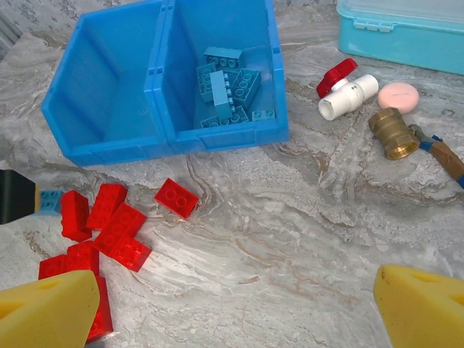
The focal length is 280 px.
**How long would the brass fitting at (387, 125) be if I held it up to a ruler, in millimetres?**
around 61 mm

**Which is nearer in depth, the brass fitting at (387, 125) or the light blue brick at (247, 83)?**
That's the brass fitting.

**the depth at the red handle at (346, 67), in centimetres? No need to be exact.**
Looks like 37 cm.

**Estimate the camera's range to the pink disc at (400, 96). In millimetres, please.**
The camera is 369 mm from the pink disc at (400, 96).

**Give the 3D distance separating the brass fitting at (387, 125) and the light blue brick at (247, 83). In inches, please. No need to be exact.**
Roughly 8 in in a straight line.

